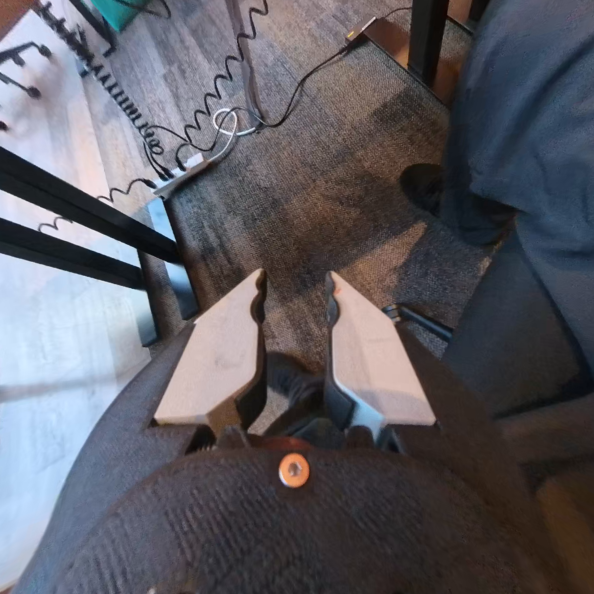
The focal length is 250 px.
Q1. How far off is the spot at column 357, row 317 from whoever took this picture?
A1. About 9.7 centimeters.

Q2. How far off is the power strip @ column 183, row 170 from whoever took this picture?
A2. About 99.8 centimeters.

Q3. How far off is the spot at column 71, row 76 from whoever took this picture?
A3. About 163.1 centimeters.

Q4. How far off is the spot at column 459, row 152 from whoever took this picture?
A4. About 31.4 centimeters.

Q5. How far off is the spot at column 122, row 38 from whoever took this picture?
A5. About 151.5 centimeters.

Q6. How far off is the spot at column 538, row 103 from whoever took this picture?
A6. About 13.1 centimeters.

